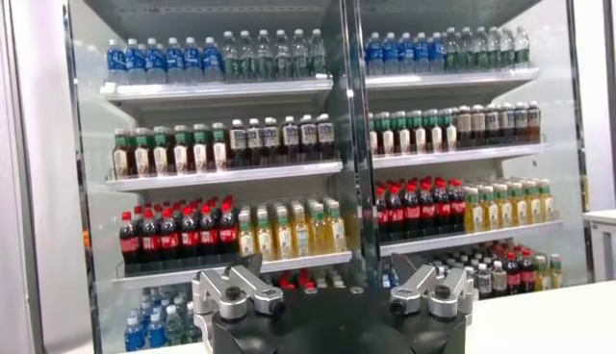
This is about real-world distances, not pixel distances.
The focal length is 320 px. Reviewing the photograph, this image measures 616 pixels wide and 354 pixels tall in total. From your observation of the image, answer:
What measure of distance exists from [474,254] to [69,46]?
6.041 ft

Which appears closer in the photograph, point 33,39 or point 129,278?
point 129,278

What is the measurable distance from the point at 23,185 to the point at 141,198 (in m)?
0.735

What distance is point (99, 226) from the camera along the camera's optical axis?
1115 millimetres

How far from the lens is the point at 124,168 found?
1.185 metres

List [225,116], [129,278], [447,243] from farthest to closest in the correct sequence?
1. [225,116]
2. [447,243]
3. [129,278]

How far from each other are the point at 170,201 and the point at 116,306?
483 millimetres

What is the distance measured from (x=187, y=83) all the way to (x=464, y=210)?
125.9 cm

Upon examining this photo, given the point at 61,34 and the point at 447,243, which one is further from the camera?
the point at 61,34

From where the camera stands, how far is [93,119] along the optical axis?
114.1 centimetres

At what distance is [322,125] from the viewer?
4.267 ft

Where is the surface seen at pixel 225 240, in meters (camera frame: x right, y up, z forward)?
(-0.317, -0.225, 1.217)

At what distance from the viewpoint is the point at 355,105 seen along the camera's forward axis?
3.857 feet

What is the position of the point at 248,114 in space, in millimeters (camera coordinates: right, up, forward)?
(-285, 321, 1520)

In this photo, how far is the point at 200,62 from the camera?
4.213 feet

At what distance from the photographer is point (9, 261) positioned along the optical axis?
166.4 cm

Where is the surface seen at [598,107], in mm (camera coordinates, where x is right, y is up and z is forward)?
(2027, 523, 2202)

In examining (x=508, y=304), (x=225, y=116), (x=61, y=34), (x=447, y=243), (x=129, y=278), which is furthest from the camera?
(x=61, y=34)

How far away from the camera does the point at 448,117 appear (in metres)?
1.390

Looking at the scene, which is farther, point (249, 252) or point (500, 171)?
point (500, 171)

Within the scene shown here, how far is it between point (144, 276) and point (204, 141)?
0.540 metres

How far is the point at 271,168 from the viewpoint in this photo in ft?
4.009

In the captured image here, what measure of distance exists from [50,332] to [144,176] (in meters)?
1.224
